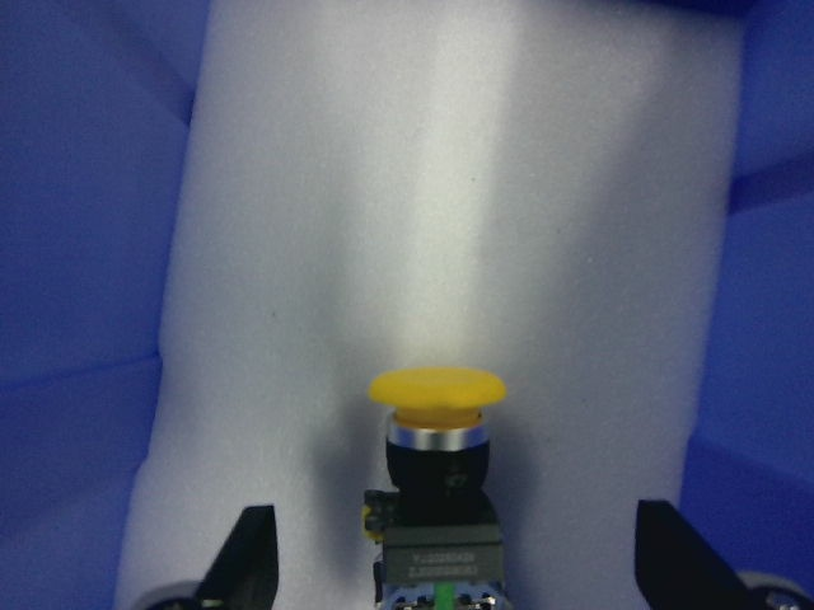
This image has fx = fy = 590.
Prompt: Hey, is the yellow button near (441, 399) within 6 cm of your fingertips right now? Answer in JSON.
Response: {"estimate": true}

